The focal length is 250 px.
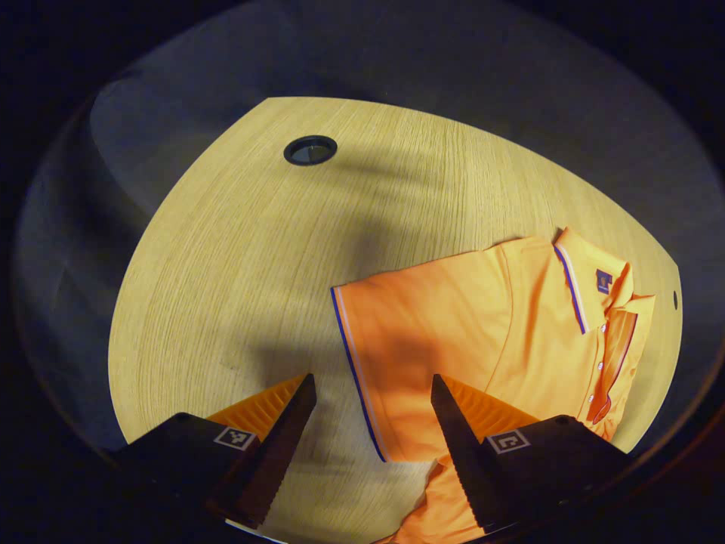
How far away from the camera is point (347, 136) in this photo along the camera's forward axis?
0.215 m

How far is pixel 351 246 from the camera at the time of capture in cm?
17.3

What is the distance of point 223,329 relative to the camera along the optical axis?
147 mm

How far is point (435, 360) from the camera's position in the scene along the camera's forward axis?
0.491 feet

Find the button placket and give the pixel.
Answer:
(599, 366)

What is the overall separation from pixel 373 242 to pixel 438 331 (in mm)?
85

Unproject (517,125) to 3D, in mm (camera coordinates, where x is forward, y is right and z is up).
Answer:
(218, 206, 229)

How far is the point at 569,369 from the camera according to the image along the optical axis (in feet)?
0.443

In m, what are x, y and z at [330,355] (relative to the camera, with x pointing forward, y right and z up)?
(0.148, -0.021, -0.061)

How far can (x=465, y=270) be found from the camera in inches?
6.69

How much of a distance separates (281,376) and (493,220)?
222 mm

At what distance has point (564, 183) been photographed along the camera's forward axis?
0.727 feet

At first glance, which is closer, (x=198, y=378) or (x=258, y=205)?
(x=198, y=378)

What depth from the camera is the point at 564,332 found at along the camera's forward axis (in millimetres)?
152

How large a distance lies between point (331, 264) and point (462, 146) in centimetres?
21.1

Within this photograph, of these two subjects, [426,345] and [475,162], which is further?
[475,162]

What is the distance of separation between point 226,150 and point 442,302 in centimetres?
27.9

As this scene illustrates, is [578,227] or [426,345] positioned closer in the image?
[426,345]
